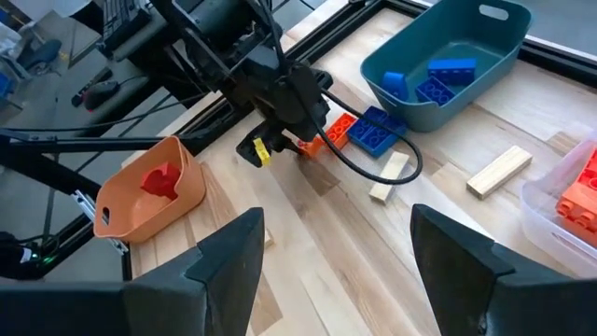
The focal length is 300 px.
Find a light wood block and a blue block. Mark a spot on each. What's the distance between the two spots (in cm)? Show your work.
Light wood block: pixel (515, 159), depth ≈ 36.2 cm
Blue block: pixel (452, 70), depth ≈ 44.9 cm
Difference across the image ≈ 14.0 cm
Depth difference = 44.9 - 36.2 = 8.7 cm
Straight-line distance = √(difference across the image² + depth difference²) = √(14.0² + 8.7²) = 16.5 cm
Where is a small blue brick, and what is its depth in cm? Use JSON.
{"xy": [395, 78], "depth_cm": 46.8}
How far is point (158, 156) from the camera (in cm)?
63.2
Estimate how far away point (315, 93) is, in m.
0.342
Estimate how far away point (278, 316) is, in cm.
40.3
